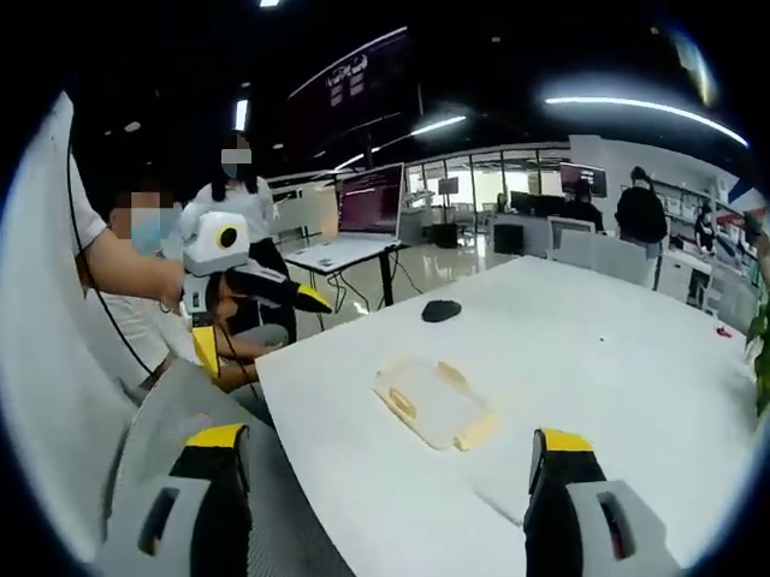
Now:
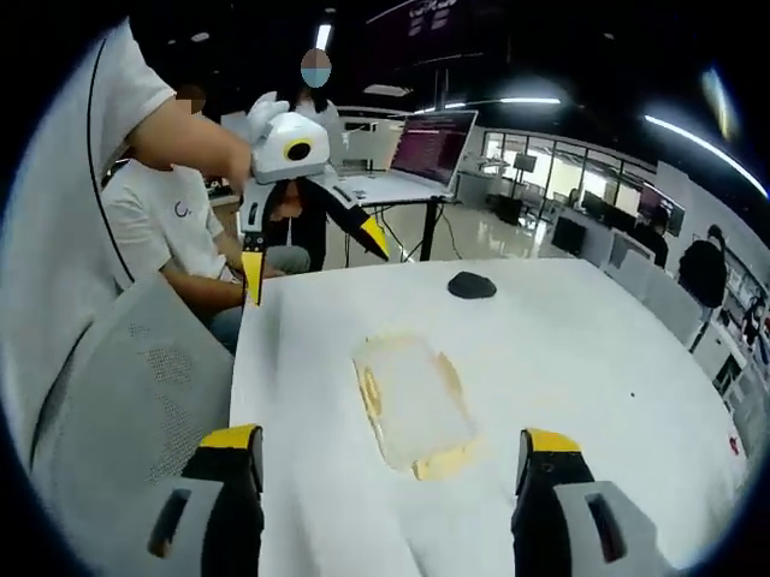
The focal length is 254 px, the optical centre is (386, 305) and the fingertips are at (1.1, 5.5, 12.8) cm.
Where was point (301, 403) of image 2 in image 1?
[345, 435]
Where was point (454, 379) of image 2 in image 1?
[456, 375]
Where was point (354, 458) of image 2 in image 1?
[407, 455]
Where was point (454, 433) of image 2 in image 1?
[472, 413]
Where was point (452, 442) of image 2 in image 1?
[474, 419]
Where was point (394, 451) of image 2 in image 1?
[435, 439]
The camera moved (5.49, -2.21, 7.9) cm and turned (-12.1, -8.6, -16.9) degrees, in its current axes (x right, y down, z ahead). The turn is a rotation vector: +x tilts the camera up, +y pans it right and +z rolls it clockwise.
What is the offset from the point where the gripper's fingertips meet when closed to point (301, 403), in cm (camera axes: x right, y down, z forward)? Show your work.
Match in image 1: (345, 435)
Lens distortion: small
Without the rotation = (345, 435) rotated by (12.1, 8.6, 16.9) degrees = (360, 362)
Disparity in x = 360 − 301 = 59 px
Pixels from centre = 360 − 386 = -26 px
Depth = (focal length × move right − pixels from centre × move ahead) / disparity = (254 × 5.49 − (-26) × 7.9) / 59 = (1394.46 − (-205.4)) / 59 = 1599.86 / 59 = 27.1 cm
Right of the camera ≈ -10.0 cm
Down from the camera ≈ 11.5 cm
Offset = (right, down, depth) − fingertips = (-10.0, 11.5, 27.1) − (1.1, 5.5, 12.8) = (-11.1, 6.0, 14.3) cm
Is that point where the fingertips would close? no
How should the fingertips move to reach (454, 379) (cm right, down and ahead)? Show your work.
Match in image 1: (456, 375)
Lens distortion: too large to triangulate
Estimated depth ≈ 29.1 cm
Right of the camera ≈ 8.2 cm
Down from the camera ≈ 8.9 cm
Offset = (right, down, depth) − fingertips = (8.2, 8.9, 29.1) − (1.1, 5.5, 12.8) = (7.1, 3.4, 16.3) cm
Is that point where the fingertips would close? no
